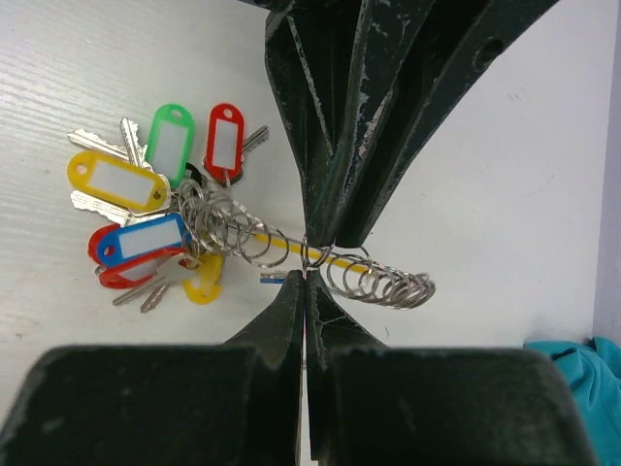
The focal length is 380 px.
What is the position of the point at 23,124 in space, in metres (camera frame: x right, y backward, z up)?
(-0.139, -0.181, 0.053)

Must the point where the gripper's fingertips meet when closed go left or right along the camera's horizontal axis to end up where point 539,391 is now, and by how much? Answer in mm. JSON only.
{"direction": "right", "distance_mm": 21}

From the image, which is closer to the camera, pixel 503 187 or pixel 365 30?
pixel 365 30

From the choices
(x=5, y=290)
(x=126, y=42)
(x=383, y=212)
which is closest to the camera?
(x=5, y=290)

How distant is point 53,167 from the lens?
0.19 meters

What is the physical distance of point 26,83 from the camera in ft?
0.60

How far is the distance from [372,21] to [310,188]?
0.204ft

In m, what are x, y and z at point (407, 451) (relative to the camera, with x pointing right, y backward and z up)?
(0.007, -0.028, -0.016)

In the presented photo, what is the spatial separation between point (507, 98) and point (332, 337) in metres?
0.42

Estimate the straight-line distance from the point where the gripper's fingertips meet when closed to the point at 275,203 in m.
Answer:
0.11

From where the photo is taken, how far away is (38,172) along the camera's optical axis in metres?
0.18

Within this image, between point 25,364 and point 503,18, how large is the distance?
0.24 meters

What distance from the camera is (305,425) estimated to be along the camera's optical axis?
0.248ft

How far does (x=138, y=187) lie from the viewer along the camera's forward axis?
0.670ft

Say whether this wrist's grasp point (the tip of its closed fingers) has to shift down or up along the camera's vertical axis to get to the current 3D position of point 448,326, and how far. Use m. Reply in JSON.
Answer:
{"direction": "down", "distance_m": 0.068}

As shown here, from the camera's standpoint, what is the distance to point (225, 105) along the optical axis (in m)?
0.24

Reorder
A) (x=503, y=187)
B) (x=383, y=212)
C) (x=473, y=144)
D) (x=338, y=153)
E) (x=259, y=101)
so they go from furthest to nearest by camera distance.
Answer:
(x=503, y=187) → (x=473, y=144) → (x=383, y=212) → (x=259, y=101) → (x=338, y=153)

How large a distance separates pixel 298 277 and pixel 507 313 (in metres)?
0.35

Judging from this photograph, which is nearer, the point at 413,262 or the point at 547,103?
the point at 413,262

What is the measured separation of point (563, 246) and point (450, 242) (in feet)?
0.73

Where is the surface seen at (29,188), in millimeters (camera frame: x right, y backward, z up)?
(-137, -182, 22)

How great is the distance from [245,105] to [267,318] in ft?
0.60

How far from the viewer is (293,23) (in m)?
0.12

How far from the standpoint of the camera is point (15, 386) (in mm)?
178

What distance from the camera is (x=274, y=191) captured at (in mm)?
253

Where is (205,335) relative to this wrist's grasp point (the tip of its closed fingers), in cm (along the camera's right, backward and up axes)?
(-6.1, -7.8, -4.4)
